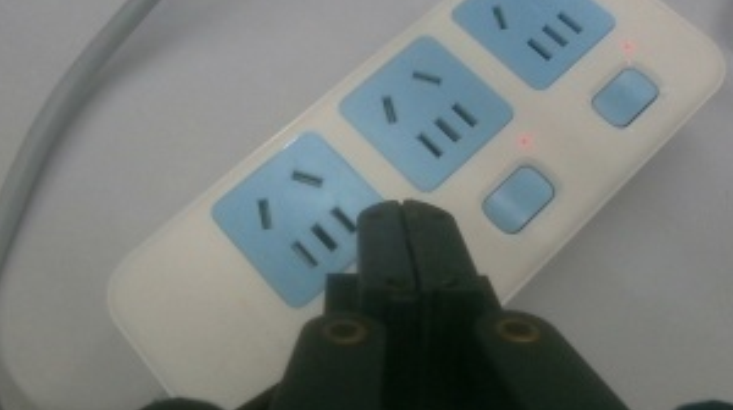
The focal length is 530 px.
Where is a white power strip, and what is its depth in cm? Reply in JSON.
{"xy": [497, 120], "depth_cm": 13.8}
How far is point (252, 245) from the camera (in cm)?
12.9
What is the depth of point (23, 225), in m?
0.16
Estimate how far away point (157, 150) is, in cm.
17.1
